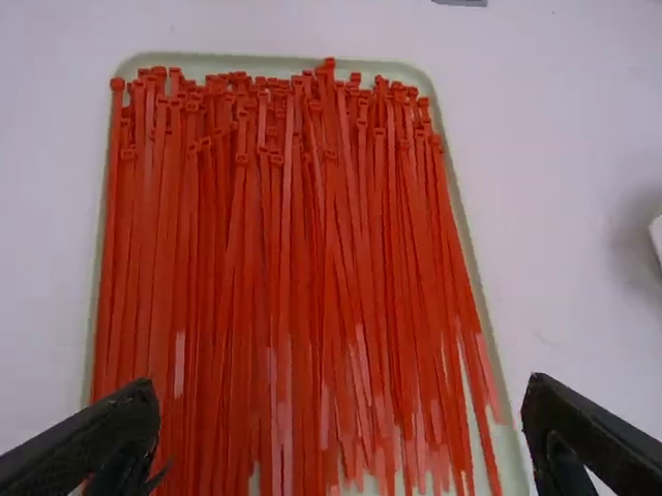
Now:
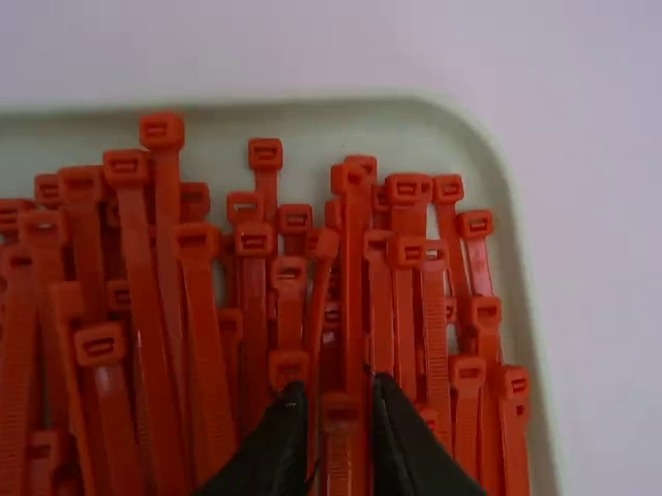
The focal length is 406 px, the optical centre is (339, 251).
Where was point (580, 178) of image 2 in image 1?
[464, 95]
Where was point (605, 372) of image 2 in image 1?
[477, 155]
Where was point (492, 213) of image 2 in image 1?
[429, 98]
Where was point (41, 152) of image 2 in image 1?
[290, 68]
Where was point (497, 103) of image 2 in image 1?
[431, 71]
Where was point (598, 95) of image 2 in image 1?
[470, 72]
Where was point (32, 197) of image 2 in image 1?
[287, 79]
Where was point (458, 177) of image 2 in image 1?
[416, 86]
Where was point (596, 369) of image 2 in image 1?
[473, 153]
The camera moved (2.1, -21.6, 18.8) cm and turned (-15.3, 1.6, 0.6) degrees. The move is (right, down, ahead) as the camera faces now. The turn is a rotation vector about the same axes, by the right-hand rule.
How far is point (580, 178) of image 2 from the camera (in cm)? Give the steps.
Same point in image 1: (464, 95)
Lens distortion: small
With the camera's turn undone = (464, 95) rotated by (15.3, -1.6, -0.6) degrees = (468, -47)
Disparity in y = -47 - 178 = -225 px
Pixels from centre = -47 - 251 = -298 px
Depth = (focal length * move down - pixels from centre * move ahead) / disparity = (406 * (-21.6) - (-298) * 18.8) / (-225) = (-8769.6 - (-5602.4)) / (-225) = -3167.2 / (-225) = 14.1 cm
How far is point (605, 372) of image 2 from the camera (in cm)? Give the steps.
Same point in image 1: (477, 155)
Lens distortion: small
With the camera's turn undone = (477, 155) rotated by (15.3, -1.6, -0.6) degrees = (477, 30)
Disparity in y = 30 - 372 = -342 px
Pixels from centre = 30 - 251 = -221 px
Depth = (focal length * move down - pixels from centre * move ahead) / disparity = (406 * (-21.6) - (-221) * 18.8) / (-342) = (-8769.6 - (-4154.8)) / (-342) = -4614.8 / (-342) = 13.5 cm
